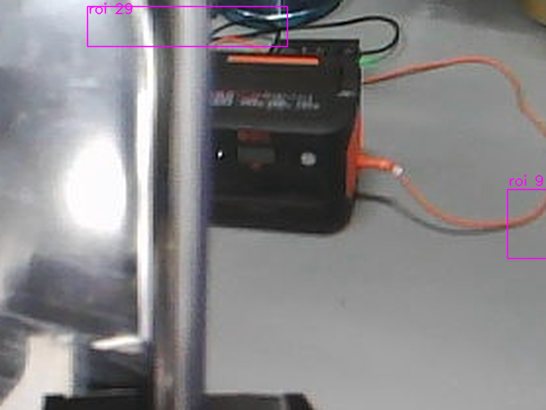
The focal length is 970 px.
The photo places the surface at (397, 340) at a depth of 1.59 m.
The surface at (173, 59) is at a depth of 0.15 m.
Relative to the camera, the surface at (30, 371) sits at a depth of 0.15 m.
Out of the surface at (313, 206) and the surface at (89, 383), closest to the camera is the surface at (89, 383).
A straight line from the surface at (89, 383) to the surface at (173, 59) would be 0.05 m long.
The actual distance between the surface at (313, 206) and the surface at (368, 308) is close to 0.19 m.
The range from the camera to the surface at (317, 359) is 1.73 m.
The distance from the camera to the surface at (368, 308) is 1.63 m.
